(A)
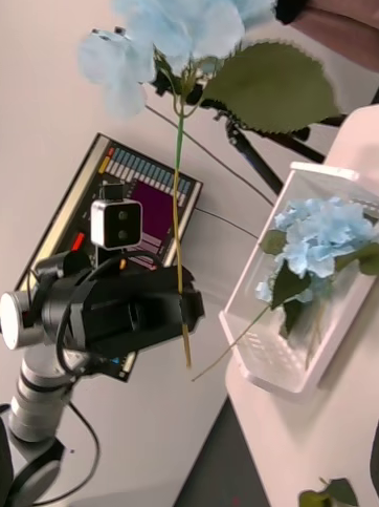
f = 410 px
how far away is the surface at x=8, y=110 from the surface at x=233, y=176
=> ~1.34 meters.
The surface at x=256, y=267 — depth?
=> ~0.88 meters.
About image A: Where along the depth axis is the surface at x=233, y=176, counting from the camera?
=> ~2.37 meters.
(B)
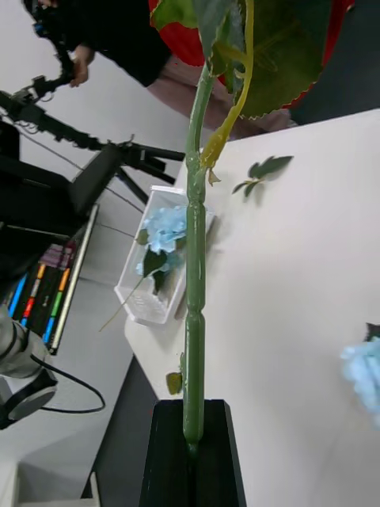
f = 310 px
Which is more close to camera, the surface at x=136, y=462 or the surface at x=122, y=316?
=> The surface at x=136, y=462.
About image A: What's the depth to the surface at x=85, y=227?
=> ~2.13 meters.
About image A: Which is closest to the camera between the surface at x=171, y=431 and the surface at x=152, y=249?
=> The surface at x=152, y=249.
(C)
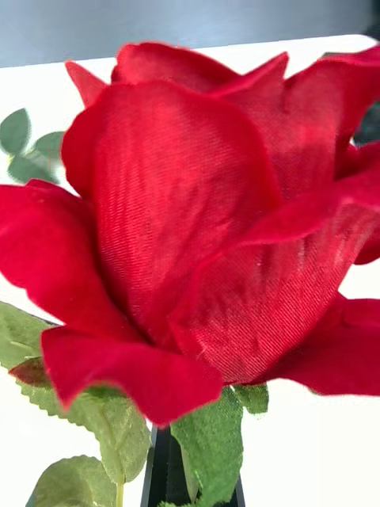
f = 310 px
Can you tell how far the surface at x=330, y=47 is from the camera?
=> ~0.39 meters.
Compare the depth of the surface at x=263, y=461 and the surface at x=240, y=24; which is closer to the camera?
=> The surface at x=263, y=461.
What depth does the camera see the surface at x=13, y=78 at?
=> ~0.34 meters.
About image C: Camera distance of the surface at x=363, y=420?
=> ~0.30 meters.
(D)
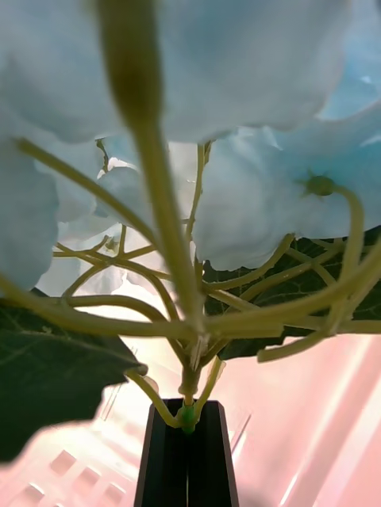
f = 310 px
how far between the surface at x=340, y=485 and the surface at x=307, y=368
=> ~0.08 meters.
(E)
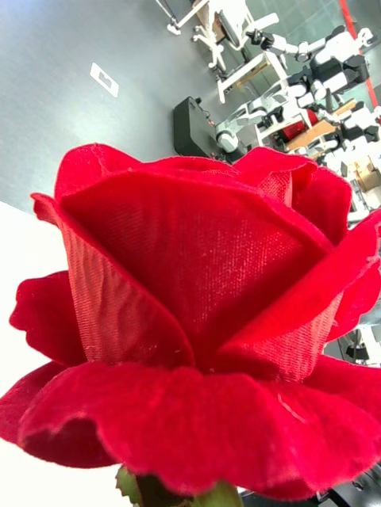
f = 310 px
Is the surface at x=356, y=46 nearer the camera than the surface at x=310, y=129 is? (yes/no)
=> Yes.
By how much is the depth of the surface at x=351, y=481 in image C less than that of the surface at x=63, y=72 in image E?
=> 1.53 meters.
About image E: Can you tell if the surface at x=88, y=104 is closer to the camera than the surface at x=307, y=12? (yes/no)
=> Yes.
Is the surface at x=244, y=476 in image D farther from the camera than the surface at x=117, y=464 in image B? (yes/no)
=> No.
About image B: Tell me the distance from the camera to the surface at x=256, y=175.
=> ~0.72 meters.
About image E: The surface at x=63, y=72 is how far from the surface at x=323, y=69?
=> ~1.75 meters.
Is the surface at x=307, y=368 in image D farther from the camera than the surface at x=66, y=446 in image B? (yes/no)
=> No.
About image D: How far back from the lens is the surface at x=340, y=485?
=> ~0.20 meters.
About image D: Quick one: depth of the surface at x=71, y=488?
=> ~0.24 meters.
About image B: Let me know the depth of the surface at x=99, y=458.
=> ~2.92 meters.
